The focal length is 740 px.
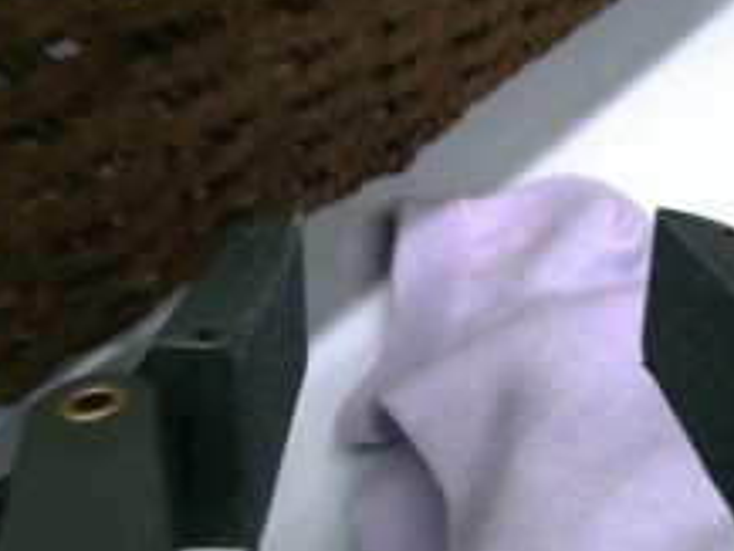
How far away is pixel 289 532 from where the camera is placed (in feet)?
0.476

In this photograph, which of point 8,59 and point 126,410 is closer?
point 126,410

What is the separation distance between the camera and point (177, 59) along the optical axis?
0.395 ft

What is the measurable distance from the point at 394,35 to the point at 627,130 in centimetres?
8.3

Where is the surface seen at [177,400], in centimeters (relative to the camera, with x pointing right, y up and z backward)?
(-1.8, -1.2, -7.4)

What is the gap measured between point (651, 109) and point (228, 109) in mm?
130

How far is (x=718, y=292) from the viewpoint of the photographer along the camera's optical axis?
0.268 feet

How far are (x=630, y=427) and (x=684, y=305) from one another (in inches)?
2.41

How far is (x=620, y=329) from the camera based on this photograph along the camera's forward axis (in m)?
0.154

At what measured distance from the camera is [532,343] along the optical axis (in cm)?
15.4

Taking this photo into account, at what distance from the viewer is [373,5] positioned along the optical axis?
0.145 metres

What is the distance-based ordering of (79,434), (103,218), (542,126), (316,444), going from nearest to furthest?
(79,434) → (103,218) → (316,444) → (542,126)

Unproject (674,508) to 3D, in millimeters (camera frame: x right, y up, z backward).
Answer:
(57, -43, -137)

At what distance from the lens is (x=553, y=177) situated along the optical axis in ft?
0.635

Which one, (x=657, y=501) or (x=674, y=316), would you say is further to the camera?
(x=657, y=501)

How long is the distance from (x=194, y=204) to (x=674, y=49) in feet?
0.527

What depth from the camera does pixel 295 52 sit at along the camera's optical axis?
13.9 centimetres
